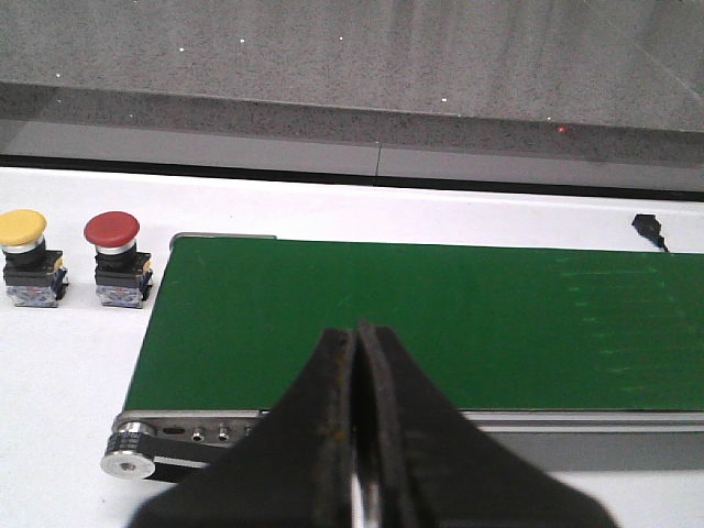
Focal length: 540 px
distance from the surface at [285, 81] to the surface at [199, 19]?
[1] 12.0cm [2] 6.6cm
1

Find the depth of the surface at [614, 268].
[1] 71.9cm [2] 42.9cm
2

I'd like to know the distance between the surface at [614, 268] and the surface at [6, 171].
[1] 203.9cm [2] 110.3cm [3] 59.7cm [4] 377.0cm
3

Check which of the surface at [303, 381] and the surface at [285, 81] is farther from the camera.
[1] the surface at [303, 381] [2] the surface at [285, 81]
2

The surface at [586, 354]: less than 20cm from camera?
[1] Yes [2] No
2

